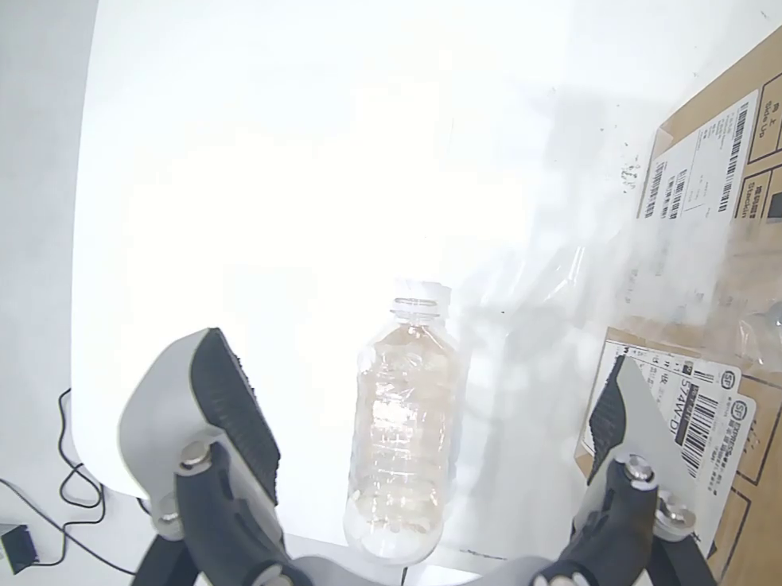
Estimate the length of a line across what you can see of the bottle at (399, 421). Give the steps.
Physical size ≈ 6.9 cm
Opposite edges: (355, 417), (453, 427)
Size in the image = √((453 - 355)² + (427 - 417)²) = 99 px
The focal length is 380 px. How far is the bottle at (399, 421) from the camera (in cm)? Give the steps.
Distance from the camera = focal length · physical size / size in the image = 380 · 6.9 / 99 = 26.5 cm
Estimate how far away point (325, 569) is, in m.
0.06
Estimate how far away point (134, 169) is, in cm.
27.0
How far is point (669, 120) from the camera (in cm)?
23.2
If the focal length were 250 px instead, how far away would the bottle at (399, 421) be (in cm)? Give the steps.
Distance from the camera = focal length · physical size / size in the image = 250 · 6.9 / 99 = 17.4 cm
